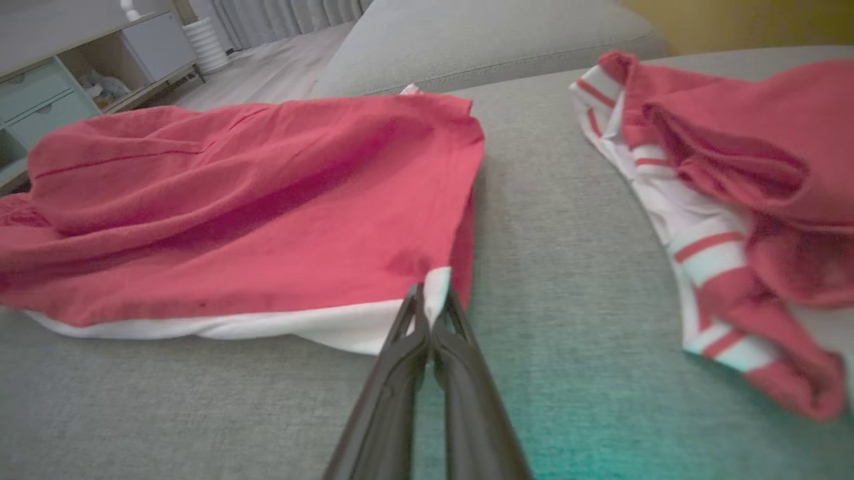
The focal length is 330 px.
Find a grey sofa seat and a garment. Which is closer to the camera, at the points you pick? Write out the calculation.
Grey sofa seat: pixel (449, 45), depth ≈ 48.0 cm
Garment: pixel (241, 221), depth ≈ 16.2 cm
Compare the depths: 16.2 < 48.0
Closer: garment
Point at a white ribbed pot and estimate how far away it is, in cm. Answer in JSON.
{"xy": [200, 31], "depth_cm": 247.3}
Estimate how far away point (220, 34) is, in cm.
303.6
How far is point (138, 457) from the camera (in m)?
0.109
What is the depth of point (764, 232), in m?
0.093
